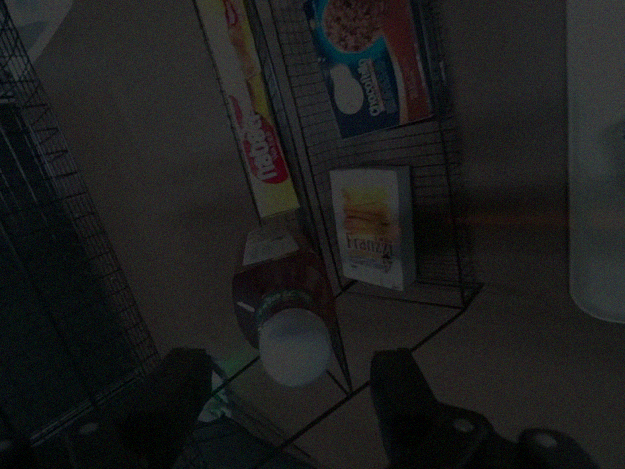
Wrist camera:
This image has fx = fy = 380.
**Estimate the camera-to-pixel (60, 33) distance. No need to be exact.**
It's about 94 cm away.

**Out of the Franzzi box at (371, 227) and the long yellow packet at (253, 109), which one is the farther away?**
The Franzzi box, by depth.

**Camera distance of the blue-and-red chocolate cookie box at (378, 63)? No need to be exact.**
That's 38 cm.

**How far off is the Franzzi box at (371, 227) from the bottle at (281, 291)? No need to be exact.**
Close to 25 cm.

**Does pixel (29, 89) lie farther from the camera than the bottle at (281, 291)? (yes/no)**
Yes

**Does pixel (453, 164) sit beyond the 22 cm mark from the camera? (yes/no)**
Yes

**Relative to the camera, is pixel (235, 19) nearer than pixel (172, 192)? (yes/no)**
Yes

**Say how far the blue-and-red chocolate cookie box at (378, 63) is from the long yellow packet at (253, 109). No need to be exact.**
16 cm

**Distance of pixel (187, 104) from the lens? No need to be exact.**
The depth is 71 cm.

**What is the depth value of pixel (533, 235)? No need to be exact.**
Approximately 41 cm.

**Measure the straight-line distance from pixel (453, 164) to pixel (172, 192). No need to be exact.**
I get 66 cm.

